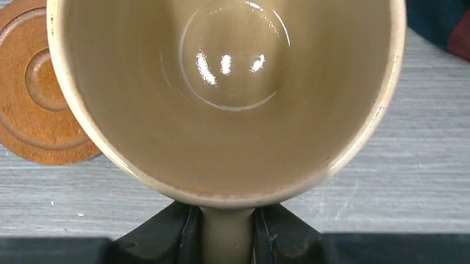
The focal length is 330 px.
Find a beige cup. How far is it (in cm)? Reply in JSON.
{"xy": [228, 69], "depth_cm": 14.5}
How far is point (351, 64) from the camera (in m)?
0.10
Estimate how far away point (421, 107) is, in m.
0.20
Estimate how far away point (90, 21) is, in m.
0.09
